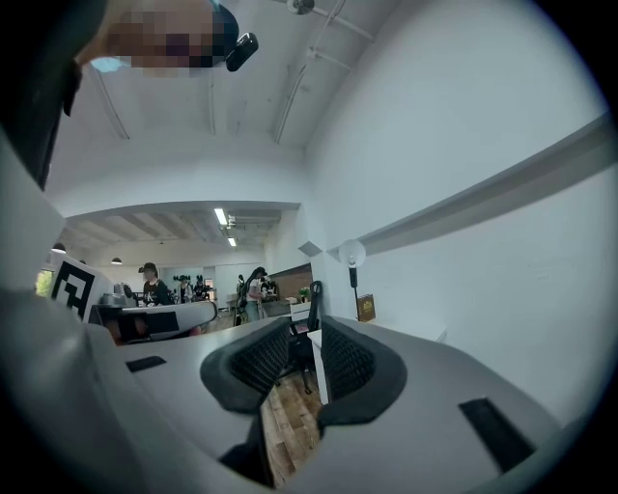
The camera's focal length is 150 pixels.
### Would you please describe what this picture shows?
It is a fisheye view from a gripper in a bright, white-walled indoor workspace, with people in the background and part of a person close by at the top.

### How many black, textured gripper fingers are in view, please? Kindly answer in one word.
Two

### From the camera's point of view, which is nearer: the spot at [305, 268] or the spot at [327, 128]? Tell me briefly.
I'd say the spot at [327, 128].

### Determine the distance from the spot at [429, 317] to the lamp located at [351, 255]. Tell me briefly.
Best guess: 2.2 feet.

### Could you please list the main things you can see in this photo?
I can see black gripper fingers, a black-and-white printed marker, a lamp, an office chair, ceiling lights, a wooden floor and some people.

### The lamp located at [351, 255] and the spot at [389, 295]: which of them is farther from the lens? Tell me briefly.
The spot at [389, 295], it's more distant.

